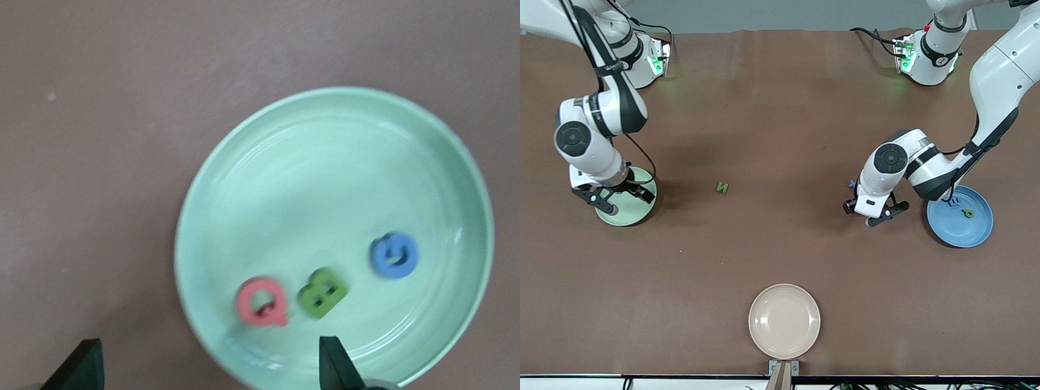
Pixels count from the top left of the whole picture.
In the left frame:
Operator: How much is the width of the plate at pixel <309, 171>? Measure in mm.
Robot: about 199 millimetres
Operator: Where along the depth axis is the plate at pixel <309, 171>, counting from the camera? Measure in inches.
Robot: about 9.4 inches
